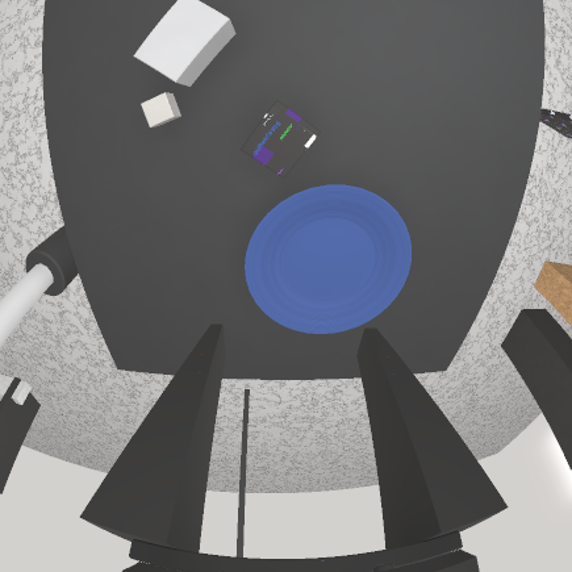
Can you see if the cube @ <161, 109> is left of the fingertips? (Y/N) Y
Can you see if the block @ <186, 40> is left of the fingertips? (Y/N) Y
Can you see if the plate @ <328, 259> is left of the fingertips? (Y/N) N
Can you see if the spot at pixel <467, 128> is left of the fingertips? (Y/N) N
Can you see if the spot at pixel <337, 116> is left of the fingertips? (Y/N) N
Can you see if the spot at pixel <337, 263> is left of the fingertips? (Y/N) N
